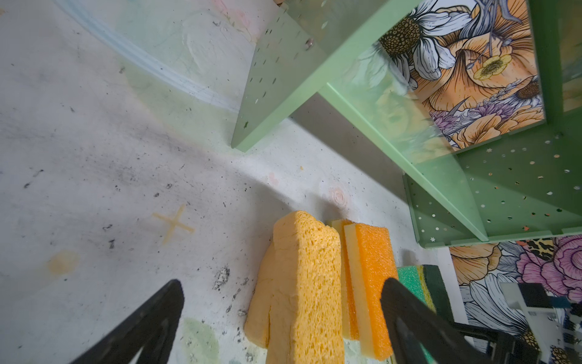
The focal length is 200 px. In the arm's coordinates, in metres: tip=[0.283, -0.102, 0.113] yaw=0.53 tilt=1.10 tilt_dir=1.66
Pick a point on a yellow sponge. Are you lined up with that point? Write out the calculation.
Yellow sponge: at (306, 340)
Going straight down, the gripper lands at: (199, 292)
Gap right in the picture ≈ 0.055 m
Gap up in the picture ≈ -0.029 m
Picture right, in the arm's axes = (cos(yaw), sin(yaw)) = (cos(0.53), sin(0.53)) = (0.863, 0.506)
Picture up, in the arm's axes = (-sin(yaw), cos(yaw)) = (-0.506, 0.863)
Move = gap right × picture right + gap up × picture up = 0.055 × (0.863, 0.506) + (-0.029) × (-0.506, 0.863) = (0.062, 0.003) m
Goal = tip + move = (0.283, -0.102) + (0.062, 0.003) = (0.345, -0.099) m
Distance to move = √(0.062² + 0.003²) = 0.062 m
Lined up (within 0.02 m)? 0.062 ≥ 0.02, so no
